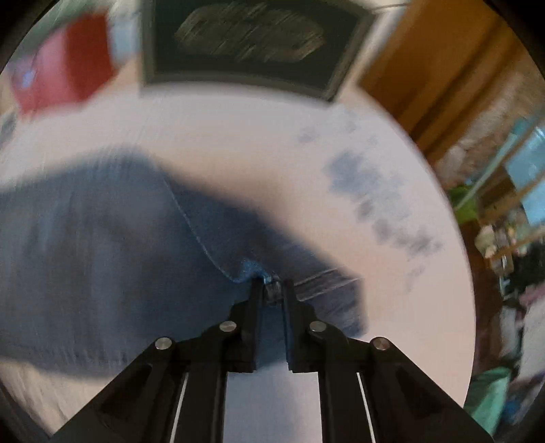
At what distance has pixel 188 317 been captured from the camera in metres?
0.119

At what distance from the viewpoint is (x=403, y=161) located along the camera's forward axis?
25.2 cm

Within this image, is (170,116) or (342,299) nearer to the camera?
(342,299)

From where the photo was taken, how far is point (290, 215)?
167 mm

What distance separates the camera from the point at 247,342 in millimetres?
74

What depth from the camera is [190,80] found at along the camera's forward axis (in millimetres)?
206

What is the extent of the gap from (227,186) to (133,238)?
8.5cm

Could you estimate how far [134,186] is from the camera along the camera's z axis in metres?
0.143

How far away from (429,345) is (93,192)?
0.355 metres

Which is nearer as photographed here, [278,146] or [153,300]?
[153,300]

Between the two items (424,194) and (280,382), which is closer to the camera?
(280,382)

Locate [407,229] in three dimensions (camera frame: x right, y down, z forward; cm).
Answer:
(15.0, -0.2, 19.7)

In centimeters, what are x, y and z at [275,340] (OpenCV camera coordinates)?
(0.2, 7.3, 12.6)

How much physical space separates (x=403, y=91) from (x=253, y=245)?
2.085 feet

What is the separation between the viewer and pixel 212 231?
0.479 feet

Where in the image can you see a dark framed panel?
(252,41)

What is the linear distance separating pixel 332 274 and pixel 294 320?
0.078m

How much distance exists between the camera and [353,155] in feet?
0.723
